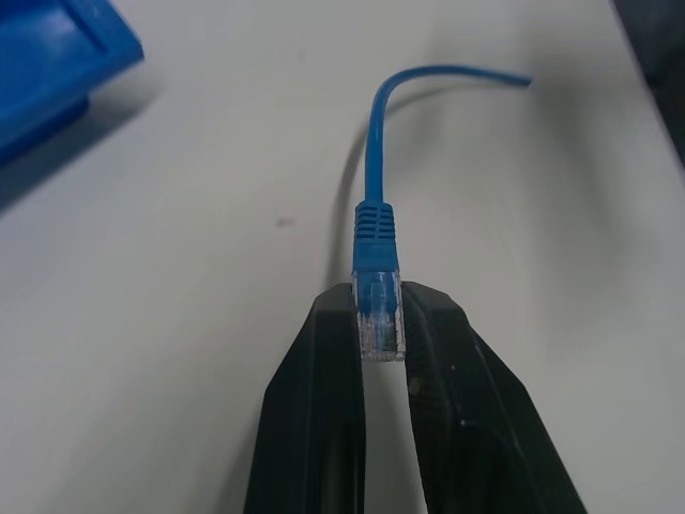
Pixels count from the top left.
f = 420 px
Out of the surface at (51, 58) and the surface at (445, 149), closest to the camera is the surface at (51, 58).
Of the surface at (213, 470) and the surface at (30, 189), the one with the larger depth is the surface at (30, 189).
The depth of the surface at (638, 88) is 256 millimetres.
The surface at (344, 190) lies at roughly 162 millimetres from the camera.
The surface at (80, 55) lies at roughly 142 millimetres from the camera.
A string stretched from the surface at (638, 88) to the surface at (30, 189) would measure 321 millimetres.
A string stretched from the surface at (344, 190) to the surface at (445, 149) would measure 55 millimetres.
